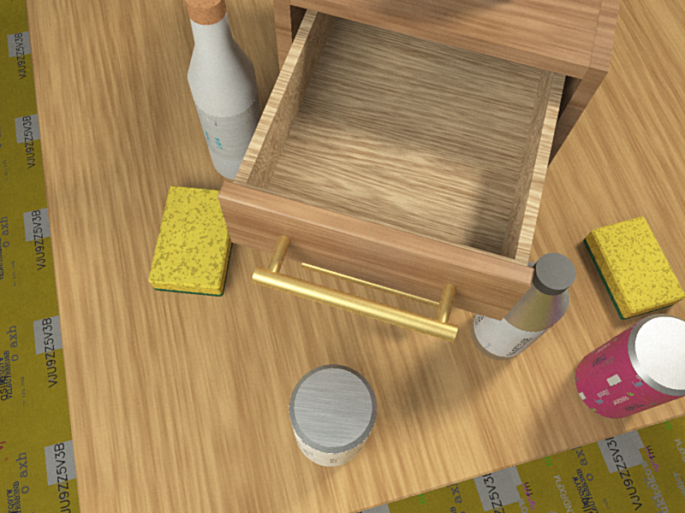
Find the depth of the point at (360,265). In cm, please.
Its depth is about 42.0 cm.

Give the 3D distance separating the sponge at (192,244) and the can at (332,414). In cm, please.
Around 24.6 cm, point to point.

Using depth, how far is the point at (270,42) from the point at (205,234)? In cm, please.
Approximately 27.3 cm.

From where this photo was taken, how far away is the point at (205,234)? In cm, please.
62.8 cm.

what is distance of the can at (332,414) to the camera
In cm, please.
The depth is 46.9 cm.

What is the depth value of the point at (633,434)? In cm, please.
I'd say 132.3 cm.

